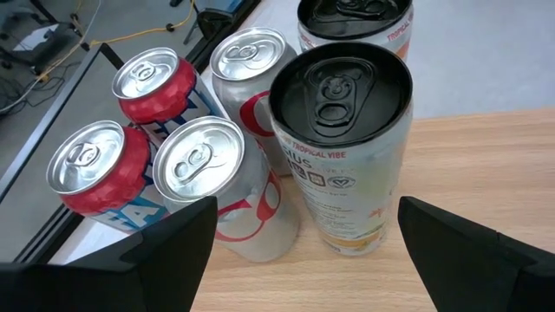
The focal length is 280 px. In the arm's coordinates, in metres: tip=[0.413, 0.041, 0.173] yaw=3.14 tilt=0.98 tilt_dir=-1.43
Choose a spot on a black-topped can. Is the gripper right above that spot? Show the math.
Black-topped can: at (340, 147)
Spot straight below the gripper: (330, 279)
Offset right in the picture ≈ 0.016 m
Offset up in the picture ≈ 0.010 m
Picture right, in the arm's axes = (cos(yaw), sin(yaw)) = (cos(3.14), sin(3.14)) = (-1.000, 0.002)
Picture up, in the arm's axes = (-sin(yaw), cos(yaw)) = (-0.002, -1.000)
Move = offset right * picture right + offset up * picture up = 0.016 * (-1.000, 0.002) + 0.010 * (-0.002, -1.000) = (-0.016, -0.010) m
Goal = tip + move = (0.413, 0.041) + (-0.016, -0.010) = (0.397, 0.031) m
Distance to move = sqrt((-0.016)^2 + (-0.010)^2) = 0.019 m
Lined up (within 0.02 m)? 0.019 < 0.02, so yes
